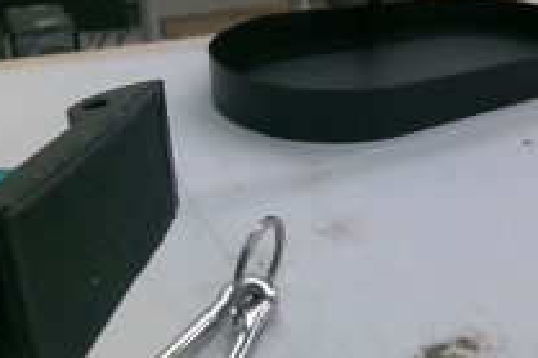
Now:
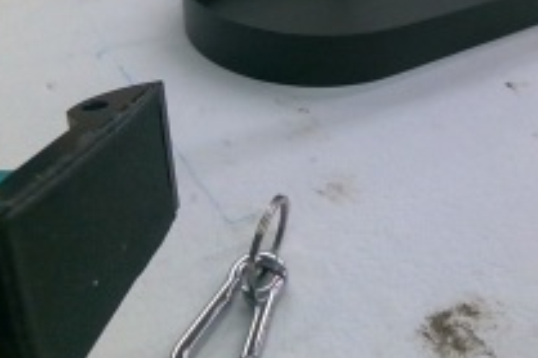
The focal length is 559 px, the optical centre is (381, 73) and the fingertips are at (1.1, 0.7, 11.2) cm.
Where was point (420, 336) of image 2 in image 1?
out of view
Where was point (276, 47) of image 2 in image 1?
[293, 104]
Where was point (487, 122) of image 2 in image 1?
[501, 174]
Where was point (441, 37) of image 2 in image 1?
[458, 98]
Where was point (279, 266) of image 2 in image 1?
[268, 292]
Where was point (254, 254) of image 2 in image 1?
[241, 274]
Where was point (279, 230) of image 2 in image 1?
[274, 259]
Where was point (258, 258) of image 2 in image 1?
[247, 283]
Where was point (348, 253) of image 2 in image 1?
[345, 287]
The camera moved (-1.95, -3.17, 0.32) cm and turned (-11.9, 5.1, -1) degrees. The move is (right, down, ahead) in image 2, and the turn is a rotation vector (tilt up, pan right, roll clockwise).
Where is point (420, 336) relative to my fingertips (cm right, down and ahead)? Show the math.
Same point in image 1: out of view, so can't triangulate
Depth ≈ 17.4 cm
Right of the camera = (x - centre x) · depth / focal length = (420 - 381) · 17.4 / 559 = 1.2 cm
Down from the camera = (y - centre y) · depth / focal length = (336 - 73) · 17.4 / 559 = 8.2 cm
From the fingertips = (right, down, depth) - fingertips = (1.2, 8.2, 17.4) - (1.1, 0.7, 11.2) = (0.1, 7.5, 6.2) cm
Would the fingertips close on that exact spot? no
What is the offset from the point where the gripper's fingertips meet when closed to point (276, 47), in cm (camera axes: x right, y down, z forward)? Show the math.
Same point in image 1: (293, 104)
Lens distortion: small
Without the rotation = (293, 104) rotated by (11.9, -5.1, 1) degrees = (240, -15)
Shift in y = -15 - 47 = -62 px
Pixels from centre = -15 - 73 = -88 px
Depth = (focal length · move down - pixels from centre · move ahead) / shift = (559 · (-3.17) - (-88) · 0.32) / (-62) = (-1772.03 - (-28.16)) / (-62) = -1743.87 / (-62) = 28.1 cm
Right of the camera = (x - centre x) · depth / focal length = (276 - 381) · 28.1 / 559 = -5.3 cm
Down from the camera = (y - centre y) · depth / focal length = (47 - 73) · 28.1 / 559 = -1.3 cm
From the fingertips = (right, down, depth) - fingertips = (-5.3, -1.3, 28.1) - (1.1, 0.7, 11.2) = (-6.4, -2.0, 16.9) cm
Would the fingertips close on that exact spot? no
